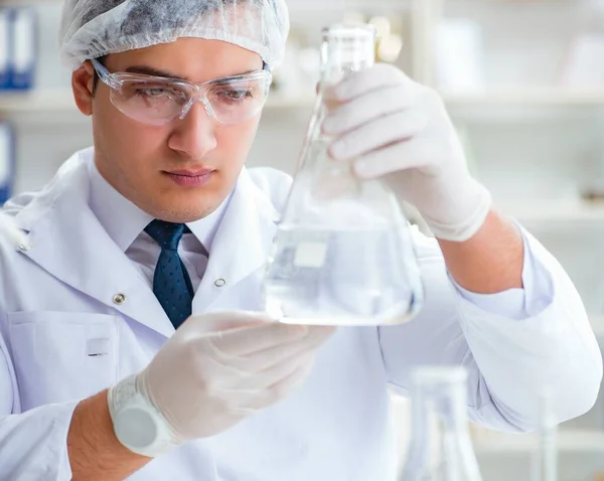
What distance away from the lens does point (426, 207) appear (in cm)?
121

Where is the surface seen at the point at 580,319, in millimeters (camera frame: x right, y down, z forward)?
(402, 114, 1341)

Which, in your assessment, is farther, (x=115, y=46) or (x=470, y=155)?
(x=470, y=155)

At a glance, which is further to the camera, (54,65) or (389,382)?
(54,65)

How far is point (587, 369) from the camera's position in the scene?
1377 millimetres

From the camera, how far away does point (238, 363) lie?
3.88 feet

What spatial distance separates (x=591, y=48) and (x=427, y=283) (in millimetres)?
2335

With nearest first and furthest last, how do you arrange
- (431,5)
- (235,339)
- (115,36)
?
(235,339) → (115,36) → (431,5)

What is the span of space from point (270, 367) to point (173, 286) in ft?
1.63

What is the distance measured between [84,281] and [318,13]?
240 cm

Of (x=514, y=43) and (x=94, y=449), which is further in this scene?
(x=514, y=43)

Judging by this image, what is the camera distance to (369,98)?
107cm

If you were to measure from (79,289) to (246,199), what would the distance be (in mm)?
356

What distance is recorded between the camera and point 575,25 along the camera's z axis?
3.82m

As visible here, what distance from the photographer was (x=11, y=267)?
1681 millimetres

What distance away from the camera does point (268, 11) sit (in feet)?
5.51

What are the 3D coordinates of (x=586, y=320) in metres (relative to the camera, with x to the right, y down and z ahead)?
(0.42, 0.12, 1.37)

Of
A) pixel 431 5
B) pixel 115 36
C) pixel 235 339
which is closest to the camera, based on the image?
pixel 235 339

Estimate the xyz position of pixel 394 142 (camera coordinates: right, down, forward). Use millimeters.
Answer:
(113, -121, 1143)

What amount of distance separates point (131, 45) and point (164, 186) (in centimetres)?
25

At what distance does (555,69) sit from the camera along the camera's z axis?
3826mm

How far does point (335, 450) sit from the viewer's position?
1.64 metres

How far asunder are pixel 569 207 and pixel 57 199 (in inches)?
93.2
